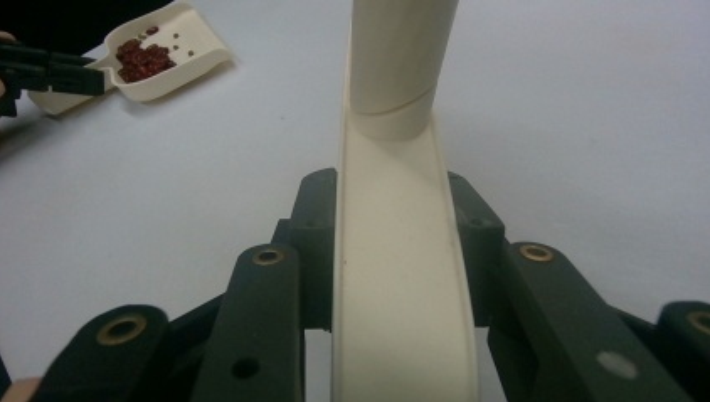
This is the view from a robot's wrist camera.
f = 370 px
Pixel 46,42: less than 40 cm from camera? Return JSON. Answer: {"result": false}
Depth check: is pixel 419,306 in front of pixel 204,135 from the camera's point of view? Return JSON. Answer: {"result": true}
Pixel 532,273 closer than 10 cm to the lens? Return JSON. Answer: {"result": true}
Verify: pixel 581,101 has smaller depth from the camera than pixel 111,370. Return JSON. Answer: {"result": false}
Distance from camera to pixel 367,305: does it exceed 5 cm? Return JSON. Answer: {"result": true}
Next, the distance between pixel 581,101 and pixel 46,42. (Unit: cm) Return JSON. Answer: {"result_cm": 70.9}
